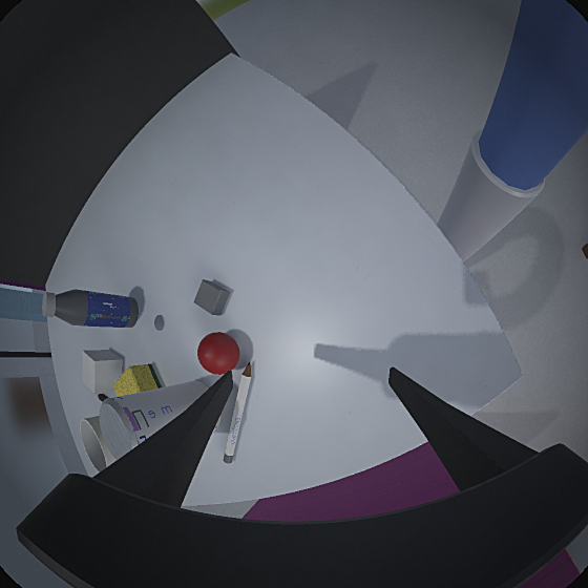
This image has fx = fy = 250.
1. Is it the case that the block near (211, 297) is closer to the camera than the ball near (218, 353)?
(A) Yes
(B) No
(B) No
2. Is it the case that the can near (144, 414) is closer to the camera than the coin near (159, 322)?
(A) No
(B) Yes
(B) Yes
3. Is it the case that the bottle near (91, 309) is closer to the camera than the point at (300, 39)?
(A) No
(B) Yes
(B) Yes
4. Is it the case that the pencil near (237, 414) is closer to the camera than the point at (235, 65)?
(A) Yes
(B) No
(A) Yes
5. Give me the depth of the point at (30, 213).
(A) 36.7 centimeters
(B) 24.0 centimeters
(A) 36.7 centimeters
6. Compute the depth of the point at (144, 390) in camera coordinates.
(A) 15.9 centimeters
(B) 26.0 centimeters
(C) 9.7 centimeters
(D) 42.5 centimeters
(B) 26.0 centimeters
